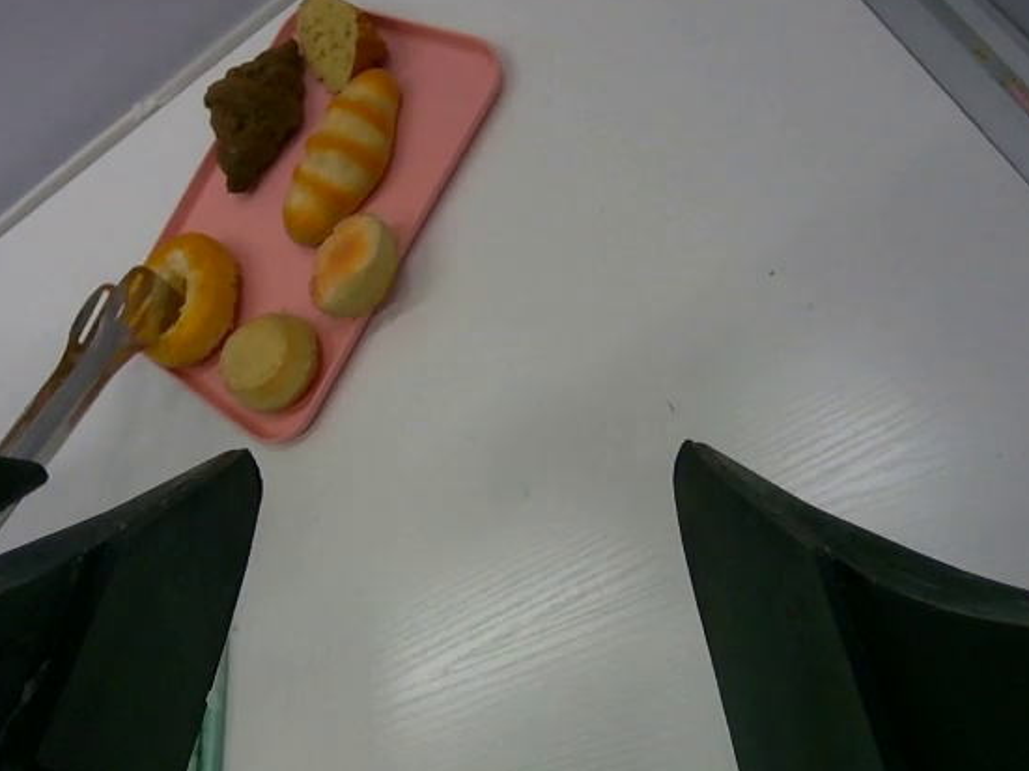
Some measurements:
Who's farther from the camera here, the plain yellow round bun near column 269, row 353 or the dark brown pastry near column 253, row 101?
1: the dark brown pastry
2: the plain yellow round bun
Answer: 1
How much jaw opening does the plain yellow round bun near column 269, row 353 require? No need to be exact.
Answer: 6 cm
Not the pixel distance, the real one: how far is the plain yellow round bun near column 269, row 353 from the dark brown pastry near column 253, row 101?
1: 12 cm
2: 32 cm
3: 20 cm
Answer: 3
